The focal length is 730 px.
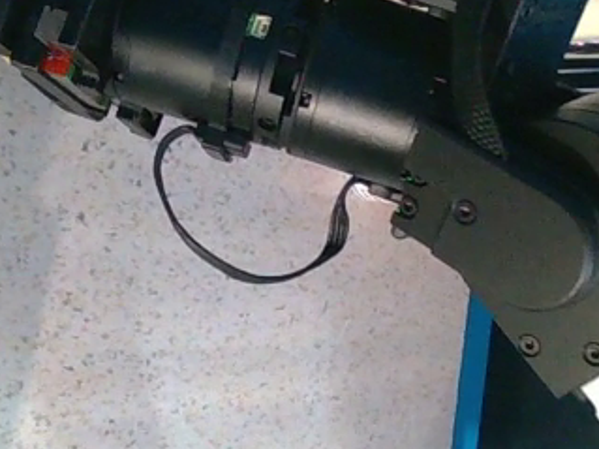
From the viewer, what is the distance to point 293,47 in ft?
0.689

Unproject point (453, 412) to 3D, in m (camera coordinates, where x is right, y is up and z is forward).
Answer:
(0.133, -0.161, 0.624)

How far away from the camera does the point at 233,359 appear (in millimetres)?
413

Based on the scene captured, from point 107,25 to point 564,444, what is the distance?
0.569 meters

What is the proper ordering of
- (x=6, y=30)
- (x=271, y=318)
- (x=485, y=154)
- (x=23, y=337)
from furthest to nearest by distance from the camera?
(x=271, y=318)
(x=23, y=337)
(x=6, y=30)
(x=485, y=154)

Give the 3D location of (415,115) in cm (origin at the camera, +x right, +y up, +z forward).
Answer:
(3.3, 3.1, 20.5)

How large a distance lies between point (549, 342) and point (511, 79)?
69 mm

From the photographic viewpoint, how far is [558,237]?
0.165 metres

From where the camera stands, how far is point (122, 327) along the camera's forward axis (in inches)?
13.94

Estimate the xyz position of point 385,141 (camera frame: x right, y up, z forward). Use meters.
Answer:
(0.025, 0.024, 0.210)

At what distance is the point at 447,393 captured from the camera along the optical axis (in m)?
0.612

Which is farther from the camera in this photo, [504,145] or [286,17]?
[286,17]

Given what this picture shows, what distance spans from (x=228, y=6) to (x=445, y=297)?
0.427 meters

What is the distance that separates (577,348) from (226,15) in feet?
0.435

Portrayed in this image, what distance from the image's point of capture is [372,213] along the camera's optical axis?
0.504m

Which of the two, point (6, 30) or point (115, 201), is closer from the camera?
point (6, 30)

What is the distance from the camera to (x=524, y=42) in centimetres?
18.7

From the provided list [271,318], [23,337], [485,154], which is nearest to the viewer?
[485,154]

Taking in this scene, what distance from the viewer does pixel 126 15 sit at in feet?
0.706

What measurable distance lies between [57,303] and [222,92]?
0.514ft

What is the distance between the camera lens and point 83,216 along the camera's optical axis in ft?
1.092

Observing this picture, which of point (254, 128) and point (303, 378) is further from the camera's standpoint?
point (303, 378)

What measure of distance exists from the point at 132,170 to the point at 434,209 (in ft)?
0.660
